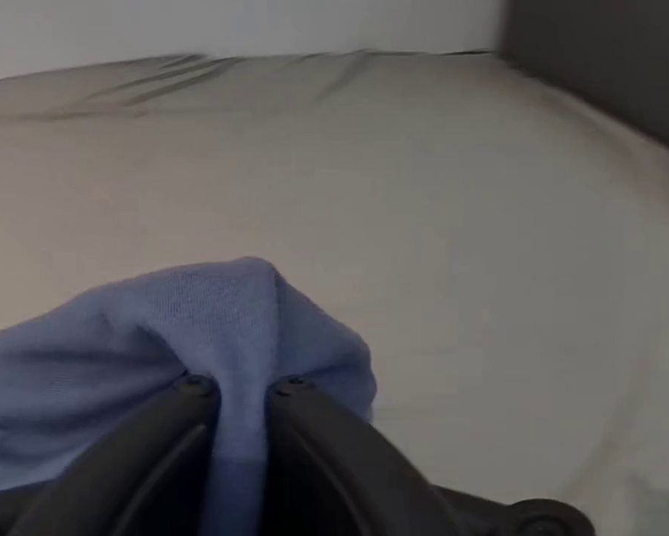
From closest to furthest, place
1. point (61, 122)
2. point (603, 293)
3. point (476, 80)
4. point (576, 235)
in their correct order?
point (603, 293)
point (576, 235)
point (61, 122)
point (476, 80)

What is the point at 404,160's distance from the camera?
0.696m

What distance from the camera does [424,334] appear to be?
42.3cm

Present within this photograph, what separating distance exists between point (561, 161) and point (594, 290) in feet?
1.189

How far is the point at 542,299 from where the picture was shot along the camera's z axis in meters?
0.468

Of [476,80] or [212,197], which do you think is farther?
[476,80]

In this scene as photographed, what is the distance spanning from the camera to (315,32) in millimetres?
1135

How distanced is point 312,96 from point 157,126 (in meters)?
0.359

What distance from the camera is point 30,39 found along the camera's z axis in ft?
2.822

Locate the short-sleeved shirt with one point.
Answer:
(145, 381)

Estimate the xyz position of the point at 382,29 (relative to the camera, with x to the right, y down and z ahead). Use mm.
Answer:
(178, -731, 1190)

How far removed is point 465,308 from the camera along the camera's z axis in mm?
451

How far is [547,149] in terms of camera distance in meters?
0.780

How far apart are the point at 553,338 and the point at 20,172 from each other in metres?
0.813

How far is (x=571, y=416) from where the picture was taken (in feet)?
1.164

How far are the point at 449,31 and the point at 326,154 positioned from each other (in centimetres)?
92.4

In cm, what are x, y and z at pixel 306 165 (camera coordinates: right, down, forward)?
(-4.3, -16.2, 66.0)

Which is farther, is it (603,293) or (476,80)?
(476,80)
